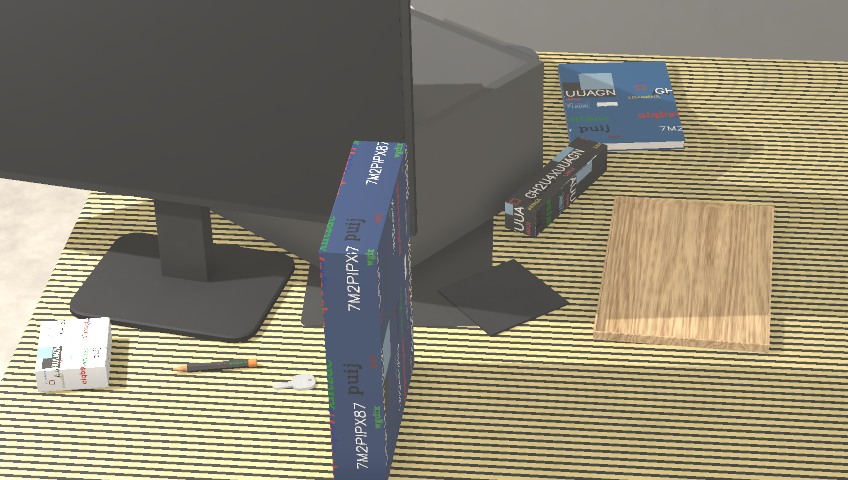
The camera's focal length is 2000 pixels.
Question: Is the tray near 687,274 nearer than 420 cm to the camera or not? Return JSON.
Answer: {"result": true}

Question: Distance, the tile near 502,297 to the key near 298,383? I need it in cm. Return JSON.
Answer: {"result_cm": 26}

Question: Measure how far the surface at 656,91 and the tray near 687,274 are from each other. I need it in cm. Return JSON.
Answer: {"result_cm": 40}

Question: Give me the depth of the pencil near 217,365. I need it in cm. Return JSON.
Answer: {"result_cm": 211}

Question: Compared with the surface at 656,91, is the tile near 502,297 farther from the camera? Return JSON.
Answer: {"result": false}

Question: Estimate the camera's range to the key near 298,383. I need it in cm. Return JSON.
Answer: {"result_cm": 209}

